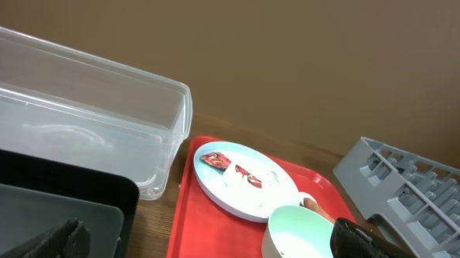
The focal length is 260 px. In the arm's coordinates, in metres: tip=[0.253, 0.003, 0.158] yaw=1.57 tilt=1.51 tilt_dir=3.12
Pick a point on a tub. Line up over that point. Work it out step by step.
Tub: at (69, 124)
Going straight down, the gripper lands: below the image
Error right in the image ≈ -0.128 m
Error up in the image ≈ 0.179 m
Image right, in the arm's axes = (cos(yaw), sin(yaw)) = (cos(1.57), sin(1.57)) = (0.001, 1.000)
Image up, in the arm's axes = (-sin(yaw), cos(yaw)) = (-1.000, 0.001)
Move = error right * image right + error up * image up = -0.128 * (0.001, 1.000) + 0.179 * (-1.000, 0.001) = (-0.179, -0.128) m
Target = tip + move = (0.253, 0.003) + (-0.179, -0.128) = (0.074, -0.125) m
Distance to move = sqrt((-0.179)^2 + (-0.128)^2) = 0.220 m
Lined up already (within 0.02 m)? 0.220 >= 0.02, so no
